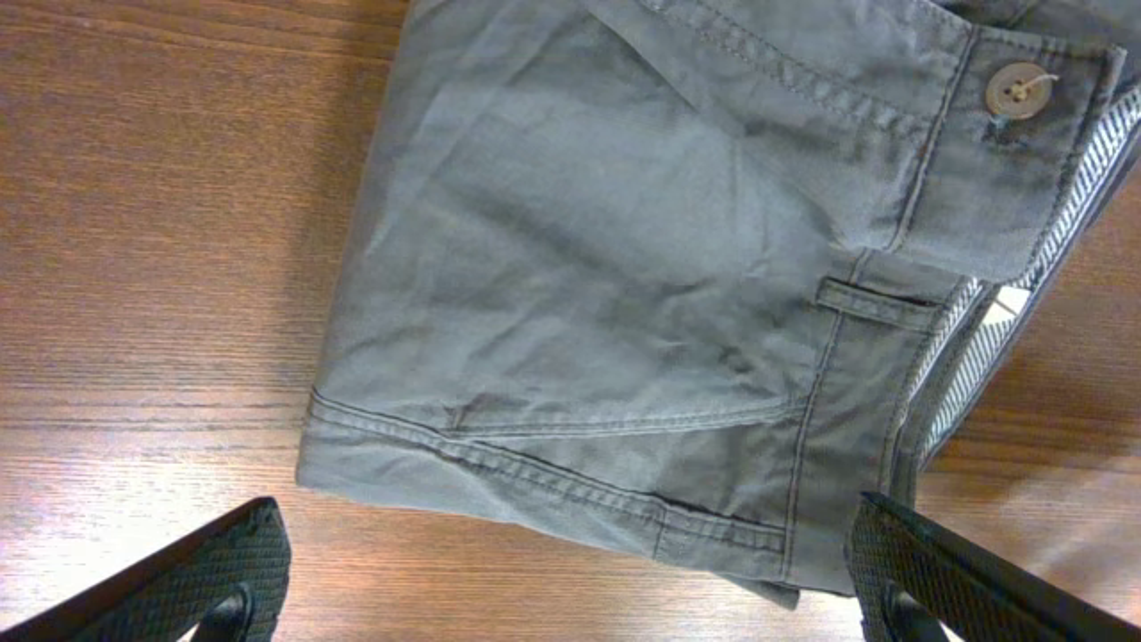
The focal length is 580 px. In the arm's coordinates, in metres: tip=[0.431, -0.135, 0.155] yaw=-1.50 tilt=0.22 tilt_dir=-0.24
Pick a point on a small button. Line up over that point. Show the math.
Small button: at (1017, 86)
Where the gripper would land: (546, 321)
Gap right in the picture: about 0.133 m
Gap up in the picture: about 0.082 m
Picture right, in the arm's axes = (cos(yaw), sin(yaw)) = (cos(-1.50), sin(-1.50)) = (0.071, -0.997)
Picture up, in the arm's axes = (-sin(yaw), cos(yaw)) = (0.997, 0.071)
Move = gap right * picture right + gap up * picture up = 0.133 * (0.071, -0.997) + 0.082 * (0.997, 0.071) = (0.091, -0.127) m
Target = tip + move = (0.431, -0.135) + (0.091, -0.127) = (0.522, -0.262) m
Length of the move = sqrt(0.091^2 + (-0.127)^2) = 0.156 m
Lined up before moving (within 0.02 m)? 0.156 >= 0.02, so no
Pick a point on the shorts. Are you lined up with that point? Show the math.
Shorts: at (644, 266)
Where the gripper would land: (546, 321)
Gap right in the picture: about 0.038 m
Gap up in the picture: about 0.021 m
Picture right, in the arm's axes = (cos(yaw), sin(yaw)) = (cos(-1.50), sin(-1.50)) = (0.071, -0.997)
Picture up, in the arm's axes = (-sin(yaw), cos(yaw)) = (0.997, 0.071)
Move = gap right * picture right + gap up * picture up = 0.038 * (0.071, -0.997) + 0.021 * (0.997, 0.071) = (0.024, -0.036) m
Target = tip + move = (0.431, -0.135) + (0.024, -0.036) = (0.455, -0.171) m
Length of the move = sqrt(0.024^2 + (-0.036)^2) = 0.043 m
Lined up (within 0.02 m)? 0.043 >= 0.02, so no
